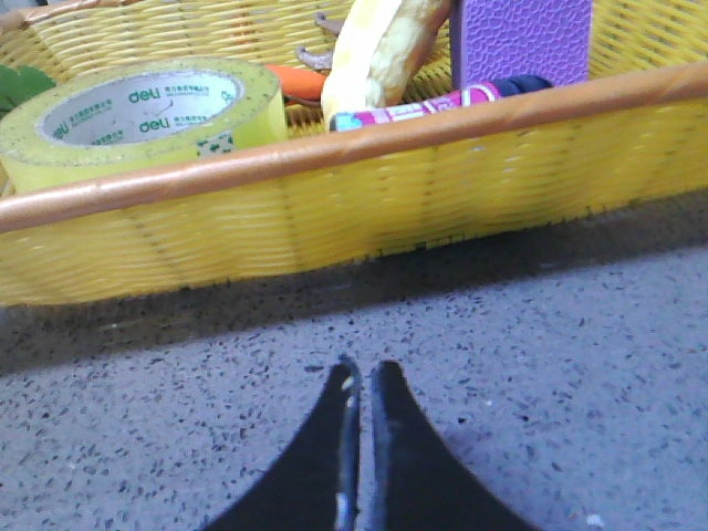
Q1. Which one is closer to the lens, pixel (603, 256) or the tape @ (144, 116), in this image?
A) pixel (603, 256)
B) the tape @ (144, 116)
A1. A)

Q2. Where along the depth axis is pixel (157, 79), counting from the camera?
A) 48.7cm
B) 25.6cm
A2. B)

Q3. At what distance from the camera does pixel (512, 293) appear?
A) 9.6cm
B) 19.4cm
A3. B)

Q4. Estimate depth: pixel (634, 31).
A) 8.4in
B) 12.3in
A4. B)

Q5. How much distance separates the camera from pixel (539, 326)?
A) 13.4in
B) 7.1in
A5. B)

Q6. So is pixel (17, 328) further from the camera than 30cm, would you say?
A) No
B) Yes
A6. A)

